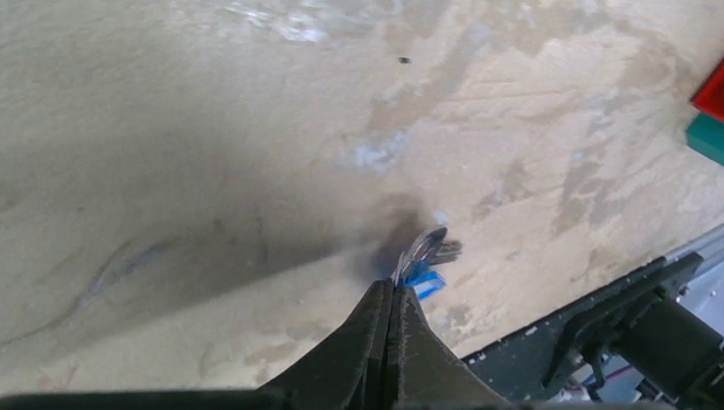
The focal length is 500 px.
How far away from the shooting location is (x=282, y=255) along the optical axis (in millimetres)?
147

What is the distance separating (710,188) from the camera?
35.4cm

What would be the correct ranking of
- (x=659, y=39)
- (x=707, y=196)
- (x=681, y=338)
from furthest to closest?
(x=707, y=196) > (x=681, y=338) > (x=659, y=39)

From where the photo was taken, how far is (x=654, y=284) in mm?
372

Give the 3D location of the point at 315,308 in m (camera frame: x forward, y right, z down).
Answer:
(0.170, -0.015, 0.035)

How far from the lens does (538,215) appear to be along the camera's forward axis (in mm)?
221

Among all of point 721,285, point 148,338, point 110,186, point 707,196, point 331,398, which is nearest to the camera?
point 331,398

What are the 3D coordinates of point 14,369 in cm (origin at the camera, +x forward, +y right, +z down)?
(12.2, -7.8, 3.7)

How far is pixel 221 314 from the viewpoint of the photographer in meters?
0.148

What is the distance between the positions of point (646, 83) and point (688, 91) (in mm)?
48

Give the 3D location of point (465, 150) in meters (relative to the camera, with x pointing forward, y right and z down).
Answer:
(0.164, 0.035, -0.018)

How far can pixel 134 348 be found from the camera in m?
0.138

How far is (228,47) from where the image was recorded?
0.105m

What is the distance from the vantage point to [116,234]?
0.380 feet

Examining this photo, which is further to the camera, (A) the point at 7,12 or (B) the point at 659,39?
(B) the point at 659,39

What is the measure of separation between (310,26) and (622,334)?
0.358 metres

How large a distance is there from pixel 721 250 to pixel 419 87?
1.690ft

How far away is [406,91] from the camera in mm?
136

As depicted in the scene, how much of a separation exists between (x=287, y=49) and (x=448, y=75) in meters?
0.050

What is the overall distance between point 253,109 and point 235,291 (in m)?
0.056

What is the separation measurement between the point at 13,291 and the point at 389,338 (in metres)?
0.078

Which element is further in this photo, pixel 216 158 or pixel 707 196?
pixel 707 196
